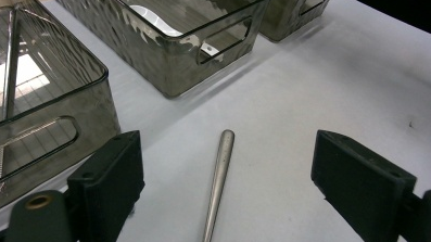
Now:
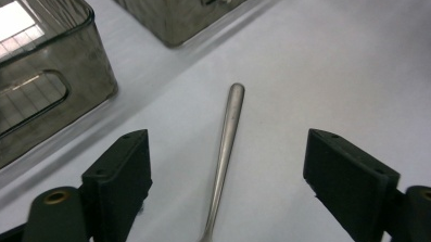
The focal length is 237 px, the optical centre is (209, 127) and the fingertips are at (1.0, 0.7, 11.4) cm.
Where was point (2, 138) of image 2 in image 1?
[11, 177]
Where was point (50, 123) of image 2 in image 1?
[57, 163]
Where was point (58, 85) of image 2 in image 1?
[67, 129]
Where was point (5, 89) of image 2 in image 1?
[25, 132]
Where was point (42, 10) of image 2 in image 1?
[61, 66]
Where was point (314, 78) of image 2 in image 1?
[297, 125]
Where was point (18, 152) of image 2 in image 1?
[24, 190]
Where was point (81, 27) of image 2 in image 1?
[96, 83]
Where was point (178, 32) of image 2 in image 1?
[176, 85]
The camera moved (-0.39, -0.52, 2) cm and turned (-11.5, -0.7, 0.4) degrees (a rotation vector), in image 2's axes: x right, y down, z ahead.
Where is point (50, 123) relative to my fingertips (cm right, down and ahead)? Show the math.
In image 1: (57, 163)
Lens distortion: small
Without the rotation = (57, 163) rotated by (11.5, 0.7, -0.4) degrees = (63, 116)
Shift in x = 63 - 50 = 13 px
Pixels from centre = 63 - 209 = -146 px
Depth = (focal length × move right - pixels from centre × move ahead) / shift = (237 × (-0.39) - (-146) × 2) / 13 = (-92.43 - (-292)) / 13 = 199.57 / 13 = 15.4 cm
Right of the camera ≈ -10.5 cm
Down from the camera ≈ -0.3 cm
From the fingertips = (right, down, depth) - fingertips = (-10.5, -0.3, 15.4) - (1.0, 0.7, 11.4) = (-11.5, -1.0, 4.0) cm
Would the fingertips close on that exact spot? no
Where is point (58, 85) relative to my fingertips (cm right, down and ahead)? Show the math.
In image 1: (67, 129)
Lens distortion: small
Without the rotation = (67, 129) rotated by (11.5, 0.7, -0.4) degrees = (68, 82)
Shift in x = 68 - 58 = 10 px
Pixels from centre = 68 - 209 = -141 px
Depth = (focal length × move right - pixels from centre × move ahead) / shift = (237 × (-0.39) - (-141) × 2) / 10 = (-92.43 - (-282)) / 10 = 189.57 / 10 = 19.0 cm
Right of the camera ≈ -12.3 cm
Down from the camera ≈ -3.4 cm
From the fingertips = (right, down, depth) - fingertips = (-12.3, -3.4, 19.0) - (1.0, 0.7, 11.4) = (-13.3, -4.1, 7.6) cm
Would the fingertips close on that exact spot? no
